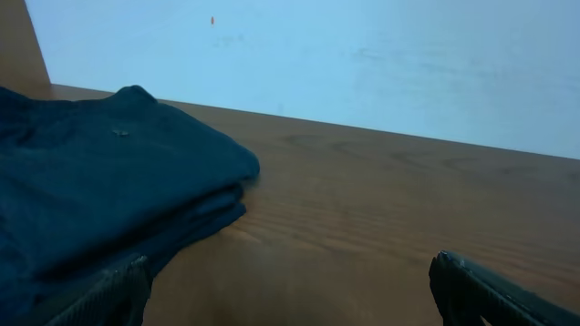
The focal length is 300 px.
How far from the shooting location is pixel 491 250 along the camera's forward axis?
0.348 m

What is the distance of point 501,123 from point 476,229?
32.0 centimetres

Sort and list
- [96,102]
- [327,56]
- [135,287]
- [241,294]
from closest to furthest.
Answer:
[135,287] → [241,294] → [96,102] → [327,56]

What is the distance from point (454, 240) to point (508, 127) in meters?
0.371

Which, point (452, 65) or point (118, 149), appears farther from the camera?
point (452, 65)

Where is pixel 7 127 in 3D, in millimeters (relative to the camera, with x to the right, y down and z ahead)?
(-276, -35, 289)

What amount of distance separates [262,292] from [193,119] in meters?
0.238

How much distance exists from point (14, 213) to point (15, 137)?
118 mm

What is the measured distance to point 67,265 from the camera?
0.703 feet

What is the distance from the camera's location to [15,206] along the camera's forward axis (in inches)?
8.20

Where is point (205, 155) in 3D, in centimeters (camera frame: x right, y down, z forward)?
(-9.5, -0.9, 33.6)

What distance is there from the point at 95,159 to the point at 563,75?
2.422ft

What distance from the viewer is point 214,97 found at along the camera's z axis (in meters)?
0.610

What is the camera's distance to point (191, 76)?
59.3 cm

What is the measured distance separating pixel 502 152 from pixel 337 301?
52.2cm

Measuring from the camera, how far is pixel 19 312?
21.0 cm

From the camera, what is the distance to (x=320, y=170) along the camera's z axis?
454mm

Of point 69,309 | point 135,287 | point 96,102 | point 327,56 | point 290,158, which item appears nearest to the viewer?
point 69,309

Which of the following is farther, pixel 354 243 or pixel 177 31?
pixel 177 31

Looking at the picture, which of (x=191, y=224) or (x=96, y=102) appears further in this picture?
(x=96, y=102)

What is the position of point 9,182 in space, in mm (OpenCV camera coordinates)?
(-207, 14, 217)

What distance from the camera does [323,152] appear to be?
50.3 centimetres

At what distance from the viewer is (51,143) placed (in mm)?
287
